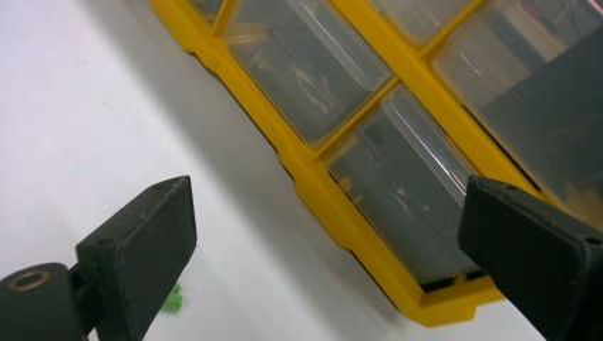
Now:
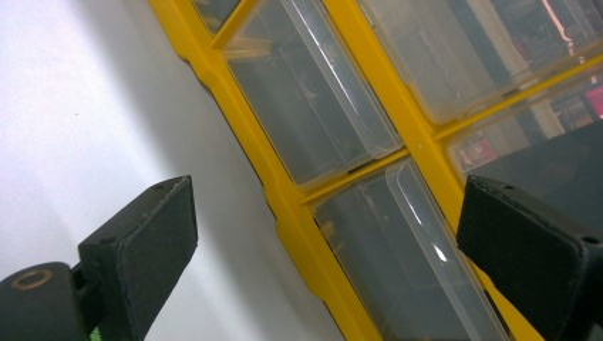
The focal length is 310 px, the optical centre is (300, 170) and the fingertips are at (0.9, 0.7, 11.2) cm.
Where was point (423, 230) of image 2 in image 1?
[432, 157]
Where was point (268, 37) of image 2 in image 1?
[261, 22]
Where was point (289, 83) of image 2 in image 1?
[289, 61]
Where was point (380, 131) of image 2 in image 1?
[368, 63]
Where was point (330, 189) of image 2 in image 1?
[337, 137]
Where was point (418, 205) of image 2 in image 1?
[419, 127]
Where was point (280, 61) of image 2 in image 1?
[278, 44]
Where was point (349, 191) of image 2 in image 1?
[354, 136]
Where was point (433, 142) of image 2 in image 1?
[418, 61]
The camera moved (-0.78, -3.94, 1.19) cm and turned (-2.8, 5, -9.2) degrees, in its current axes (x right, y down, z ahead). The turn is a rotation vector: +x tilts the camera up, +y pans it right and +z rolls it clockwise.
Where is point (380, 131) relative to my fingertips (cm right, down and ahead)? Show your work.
Match in image 1: (368, 63)
Lens distortion: small
Corrected for the turn = (368, 63) rotated by (2.8, -5, 9.2) degrees = (358, 58)
Disparity in y = 58 - 131 = -73 px
Pixels from centre = 58 - 170 = -112 px
Depth = (focal length · move down - pixels from centre · move ahead) / disparity = (310 · (-3.94) - (-112) · 1.19) / (-73) = (-1221.4 - (-133.28)) / (-73) = -1088.12 / (-73) = 14.9 cm
Right of the camera = (x - centre x) · depth / focal length = (380 - 300) · 14.9 / 310 = 3.8 cm
Down from the camera = (y - centre y) · depth / focal length = (131 - 170) · 14.9 / 310 = -1.9 cm
From the fingertips = (right, down, depth) - fingertips = (3.8, -1.9, 14.9) - (0.9, 0.7, 11.2) = (2.9, -2.6, 3.7) cm
Is that point where the fingertips would close? no
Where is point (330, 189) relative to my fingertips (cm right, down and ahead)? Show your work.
Match in image 1: (337, 137)
Lens distortion: small
Corrected for the turn = (337, 137) rotated by (2.8, -5, 9.2) degrees = (316, 126)
Disparity in y = 126 - 189 = -63 px
Pixels from centre = 126 - 170 = -44 px
Depth = (focal length · move down - pixels from centre · move ahead) / disparity = (310 · (-3.94) - (-44) · 1.19) / (-63) = (-1221.4 - (-52.36)) / (-63) = -1169.04 / (-63) = 18.6 cm
Right of the camera = (x - centre x) · depth / focal length = (330 - 300) · 18.6 / 310 = 1.8 cm
Down from the camera = (y - centre y) · depth / focal length = (189 - 170) · 18.6 / 310 = 1.1 cm
From the fingertips = (right, down, depth) - fingertips = (1.8, 1.1, 18.6) - (0.9, 0.7, 11.2) = (0.9, 0.4, 7.4) cm
Is that point where the fingertips would close? no
